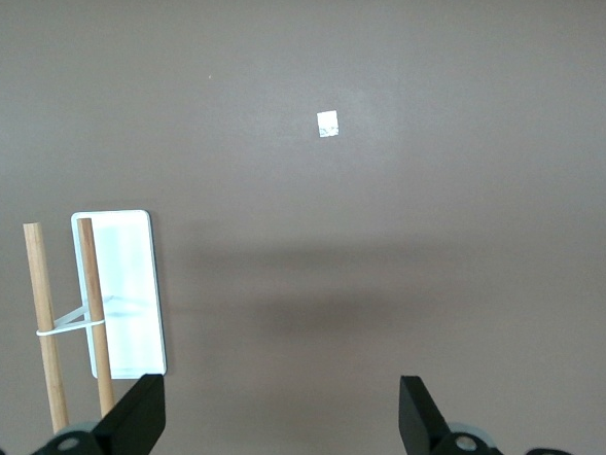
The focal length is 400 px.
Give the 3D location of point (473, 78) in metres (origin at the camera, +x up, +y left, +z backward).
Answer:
(0.185, -0.213, -0.494)

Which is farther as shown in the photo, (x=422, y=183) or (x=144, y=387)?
(x=422, y=183)

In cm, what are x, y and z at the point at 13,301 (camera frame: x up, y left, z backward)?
(-10.6, 41.6, -57.3)

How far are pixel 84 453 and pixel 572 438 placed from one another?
0.68m

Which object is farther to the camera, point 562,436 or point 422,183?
point 562,436

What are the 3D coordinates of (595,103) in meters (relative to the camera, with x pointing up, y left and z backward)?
(0.155, -0.364, -0.489)

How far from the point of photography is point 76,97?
0.53 m

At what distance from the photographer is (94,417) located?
0.59m

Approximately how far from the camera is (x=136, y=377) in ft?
1.89

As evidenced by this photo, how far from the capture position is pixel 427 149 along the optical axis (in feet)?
1.67

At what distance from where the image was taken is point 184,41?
1.666 ft

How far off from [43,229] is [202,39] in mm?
338

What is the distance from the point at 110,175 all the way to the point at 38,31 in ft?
0.66

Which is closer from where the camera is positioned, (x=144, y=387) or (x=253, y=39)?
(x=144, y=387)

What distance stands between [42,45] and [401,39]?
1.508ft

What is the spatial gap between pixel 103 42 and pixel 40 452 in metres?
0.54

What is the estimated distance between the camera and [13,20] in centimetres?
51.7

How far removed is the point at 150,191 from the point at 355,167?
0.903 feet

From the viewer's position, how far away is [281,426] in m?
0.58

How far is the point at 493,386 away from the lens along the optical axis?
1.801ft

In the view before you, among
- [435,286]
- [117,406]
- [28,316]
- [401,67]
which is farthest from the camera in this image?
[28,316]

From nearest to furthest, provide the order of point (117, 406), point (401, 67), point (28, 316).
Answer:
point (117, 406), point (401, 67), point (28, 316)

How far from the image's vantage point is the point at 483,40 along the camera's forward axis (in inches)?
19.16
